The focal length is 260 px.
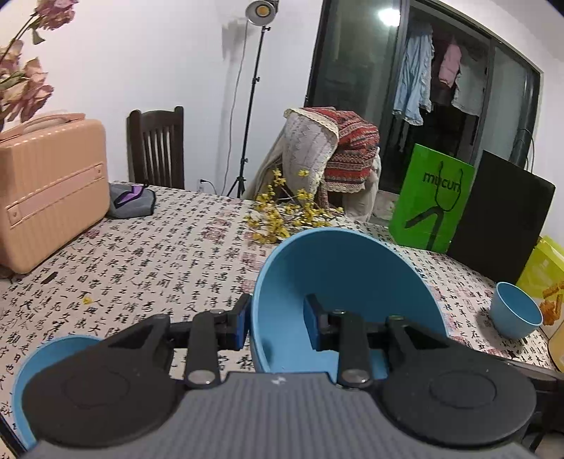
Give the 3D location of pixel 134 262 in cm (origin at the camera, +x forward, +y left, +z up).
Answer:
(42.6, 26.5, -4.9)

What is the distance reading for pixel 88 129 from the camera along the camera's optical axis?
1.287ft

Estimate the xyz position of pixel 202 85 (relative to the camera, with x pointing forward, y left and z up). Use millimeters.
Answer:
(1306, 448, 862)

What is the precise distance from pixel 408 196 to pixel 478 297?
1.075 feet

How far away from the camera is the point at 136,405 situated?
4.3 cm

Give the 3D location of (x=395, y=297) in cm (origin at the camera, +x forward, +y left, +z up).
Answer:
(19.3, -9.2, -4.9)

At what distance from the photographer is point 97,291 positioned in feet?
1.115

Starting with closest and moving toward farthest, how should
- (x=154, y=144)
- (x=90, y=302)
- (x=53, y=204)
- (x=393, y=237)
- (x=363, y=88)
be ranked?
(x=90, y=302) < (x=53, y=204) < (x=393, y=237) < (x=154, y=144) < (x=363, y=88)

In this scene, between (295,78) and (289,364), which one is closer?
(289,364)

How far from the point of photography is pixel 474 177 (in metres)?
0.564

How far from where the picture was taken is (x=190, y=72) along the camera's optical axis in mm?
1111

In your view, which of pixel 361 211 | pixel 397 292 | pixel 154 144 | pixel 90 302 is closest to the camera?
pixel 397 292

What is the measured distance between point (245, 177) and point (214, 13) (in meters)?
1.175

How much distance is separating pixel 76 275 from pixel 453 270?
853 millimetres

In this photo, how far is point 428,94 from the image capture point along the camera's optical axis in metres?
2.074

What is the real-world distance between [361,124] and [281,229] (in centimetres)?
85.2

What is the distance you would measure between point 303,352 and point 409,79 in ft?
9.376

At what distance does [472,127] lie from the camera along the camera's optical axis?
2.270 m

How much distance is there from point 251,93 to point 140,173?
3.487 feet

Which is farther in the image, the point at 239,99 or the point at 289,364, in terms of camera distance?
the point at 239,99

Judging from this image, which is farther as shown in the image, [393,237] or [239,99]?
[239,99]

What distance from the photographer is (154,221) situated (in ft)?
1.861

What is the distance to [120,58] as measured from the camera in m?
0.579
